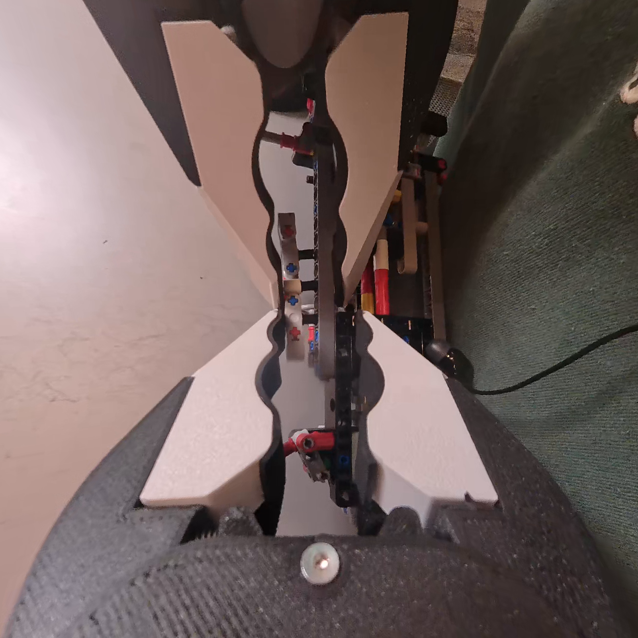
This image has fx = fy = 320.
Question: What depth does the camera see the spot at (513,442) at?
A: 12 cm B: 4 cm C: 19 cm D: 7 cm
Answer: D

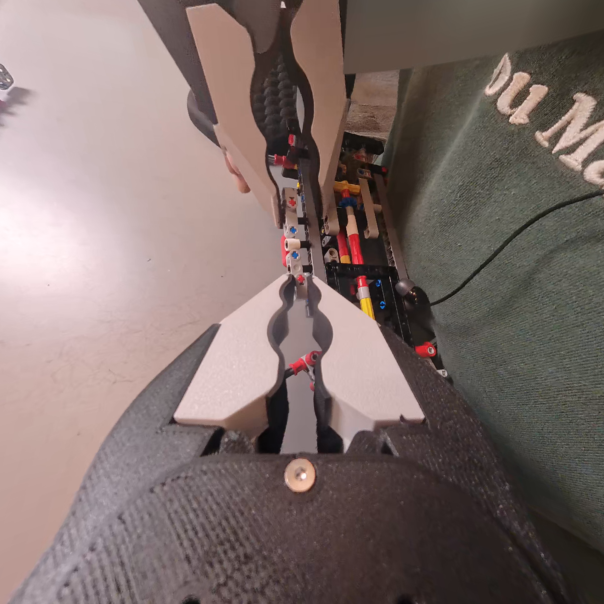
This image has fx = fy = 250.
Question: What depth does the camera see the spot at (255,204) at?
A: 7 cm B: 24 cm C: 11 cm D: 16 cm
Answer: B

